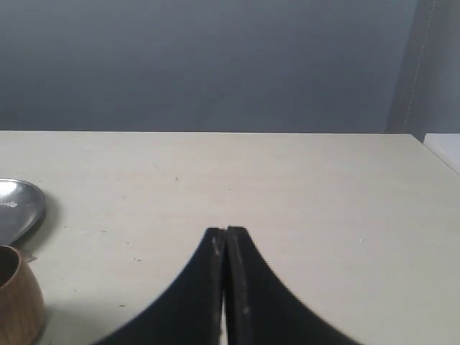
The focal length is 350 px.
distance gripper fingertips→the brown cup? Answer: 229 mm from the fingertips.
